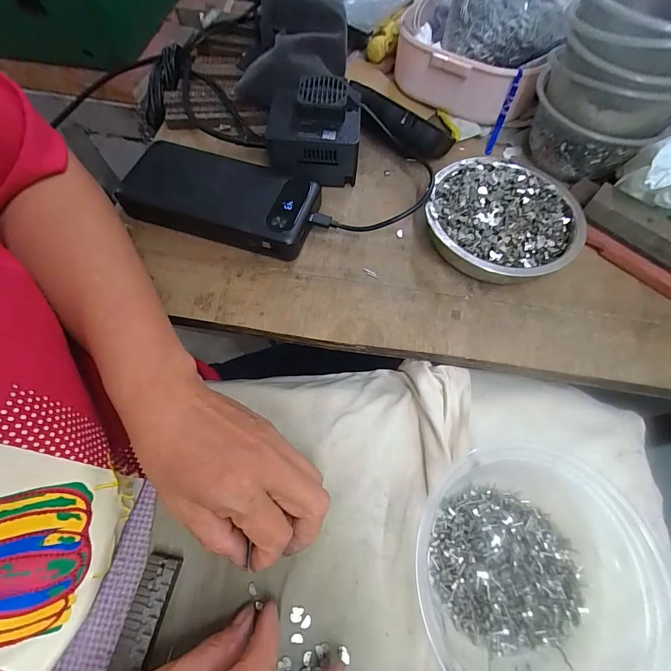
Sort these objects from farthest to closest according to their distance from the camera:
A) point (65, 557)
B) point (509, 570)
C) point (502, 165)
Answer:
1. point (502, 165)
2. point (509, 570)
3. point (65, 557)

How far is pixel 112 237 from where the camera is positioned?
0.802 feet

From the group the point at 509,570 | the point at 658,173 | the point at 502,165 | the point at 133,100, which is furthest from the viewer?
the point at 133,100

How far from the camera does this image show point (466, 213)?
0.291m

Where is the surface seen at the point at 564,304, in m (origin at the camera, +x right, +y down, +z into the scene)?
(0.179, -0.024, 0.283)

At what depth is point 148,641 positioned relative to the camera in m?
0.201

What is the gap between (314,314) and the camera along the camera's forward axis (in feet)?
0.896

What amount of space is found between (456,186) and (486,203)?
0.095 feet

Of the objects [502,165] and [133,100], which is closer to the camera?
[502,165]

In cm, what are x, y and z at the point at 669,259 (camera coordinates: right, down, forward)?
(25.7, -5.9, 27.9)

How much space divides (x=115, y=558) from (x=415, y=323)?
25.1cm

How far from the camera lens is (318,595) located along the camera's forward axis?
21.9 centimetres

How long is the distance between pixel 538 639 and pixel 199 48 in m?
0.594

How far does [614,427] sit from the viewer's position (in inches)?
11.00

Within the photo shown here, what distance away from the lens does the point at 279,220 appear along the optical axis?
0.279 meters

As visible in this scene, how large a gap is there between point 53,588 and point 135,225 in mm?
257

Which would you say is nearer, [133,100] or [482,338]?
[482,338]

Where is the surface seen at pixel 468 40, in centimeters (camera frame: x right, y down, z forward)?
(11.8, -26.2, 32.1)

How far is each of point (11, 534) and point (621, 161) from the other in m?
0.485

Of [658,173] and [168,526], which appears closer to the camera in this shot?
[168,526]

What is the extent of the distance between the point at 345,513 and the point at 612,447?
208 mm

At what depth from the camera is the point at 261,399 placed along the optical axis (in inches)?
10.93

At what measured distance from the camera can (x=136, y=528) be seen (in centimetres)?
23.4
